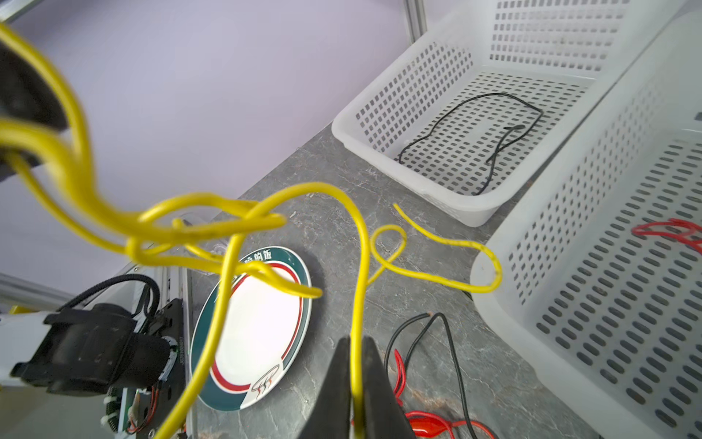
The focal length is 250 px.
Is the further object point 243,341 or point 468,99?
point 468,99

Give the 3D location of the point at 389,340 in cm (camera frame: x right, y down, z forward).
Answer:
(3.9, 13.7, 27.7)

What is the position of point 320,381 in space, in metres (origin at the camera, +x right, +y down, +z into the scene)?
(-0.039, 0.183, 0.283)

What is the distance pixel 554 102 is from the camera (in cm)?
35.1

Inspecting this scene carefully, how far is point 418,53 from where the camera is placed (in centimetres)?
39.6

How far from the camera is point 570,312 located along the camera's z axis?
222mm

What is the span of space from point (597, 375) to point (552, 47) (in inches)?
15.77

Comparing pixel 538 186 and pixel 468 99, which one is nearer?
pixel 538 186

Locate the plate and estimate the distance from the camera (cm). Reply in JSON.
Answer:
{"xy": [261, 323], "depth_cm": 35.1}

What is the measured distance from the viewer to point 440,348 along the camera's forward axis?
0.834 feet

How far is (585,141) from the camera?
0.20 m

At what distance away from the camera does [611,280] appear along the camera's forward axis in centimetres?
22.2

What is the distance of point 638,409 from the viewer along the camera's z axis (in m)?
0.18

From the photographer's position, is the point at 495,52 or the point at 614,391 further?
the point at 495,52

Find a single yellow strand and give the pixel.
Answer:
[363, 268]

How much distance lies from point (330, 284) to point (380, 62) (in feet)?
1.79

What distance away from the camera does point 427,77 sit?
41.8cm

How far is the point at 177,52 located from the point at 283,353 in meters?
0.50

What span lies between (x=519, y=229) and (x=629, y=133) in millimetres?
166
